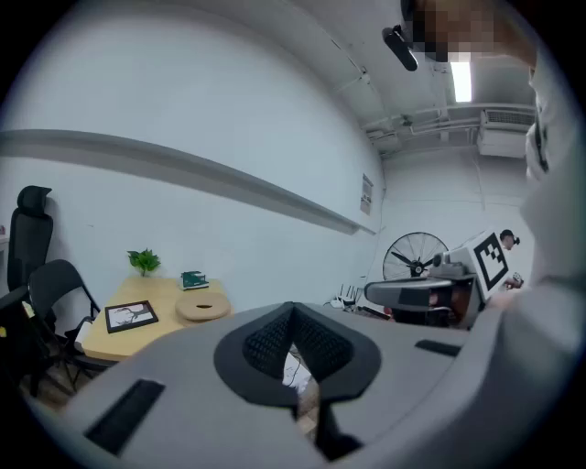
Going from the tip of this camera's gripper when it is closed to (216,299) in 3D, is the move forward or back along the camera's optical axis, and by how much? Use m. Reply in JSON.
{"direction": "forward", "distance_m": 0.422}

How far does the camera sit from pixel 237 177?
3.027 ft

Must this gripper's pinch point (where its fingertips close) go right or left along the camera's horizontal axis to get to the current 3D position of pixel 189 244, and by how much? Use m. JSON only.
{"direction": "left", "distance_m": 0.692}

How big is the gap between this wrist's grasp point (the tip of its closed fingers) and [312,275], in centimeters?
152.4

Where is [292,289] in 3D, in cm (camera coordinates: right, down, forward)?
(-1.2, 57.1, 137.5)

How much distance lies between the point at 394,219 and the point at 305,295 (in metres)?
2.122

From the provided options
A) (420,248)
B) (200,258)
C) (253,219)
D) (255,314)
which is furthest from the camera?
(420,248)

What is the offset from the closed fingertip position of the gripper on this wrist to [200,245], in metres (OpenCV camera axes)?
(-0.632, 0.021, 0.720)

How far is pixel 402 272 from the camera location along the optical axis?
1346 millimetres

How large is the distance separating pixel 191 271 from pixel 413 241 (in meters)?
2.106

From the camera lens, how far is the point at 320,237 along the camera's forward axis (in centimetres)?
158.9

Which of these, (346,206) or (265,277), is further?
(346,206)

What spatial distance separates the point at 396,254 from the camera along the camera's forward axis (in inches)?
54.48

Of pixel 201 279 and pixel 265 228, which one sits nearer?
pixel 201 279

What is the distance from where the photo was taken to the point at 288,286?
1343 mm

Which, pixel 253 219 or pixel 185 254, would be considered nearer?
pixel 185 254

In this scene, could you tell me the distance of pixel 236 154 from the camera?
77.3cm

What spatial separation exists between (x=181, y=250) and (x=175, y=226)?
15.9cm

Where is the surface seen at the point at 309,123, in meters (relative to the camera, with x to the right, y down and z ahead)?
(0.160, -1.097, 1.148)

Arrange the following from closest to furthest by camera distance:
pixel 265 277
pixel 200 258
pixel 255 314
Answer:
pixel 255 314, pixel 200 258, pixel 265 277

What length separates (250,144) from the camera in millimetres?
823

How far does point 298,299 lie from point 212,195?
1308 mm

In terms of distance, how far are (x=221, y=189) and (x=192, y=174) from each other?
0.216 metres

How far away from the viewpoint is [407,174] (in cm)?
213.1

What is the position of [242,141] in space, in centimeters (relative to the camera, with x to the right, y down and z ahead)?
(-34.0, -61.3, 78.5)

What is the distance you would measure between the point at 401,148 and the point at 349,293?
296.6cm

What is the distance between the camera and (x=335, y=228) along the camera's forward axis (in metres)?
1.765
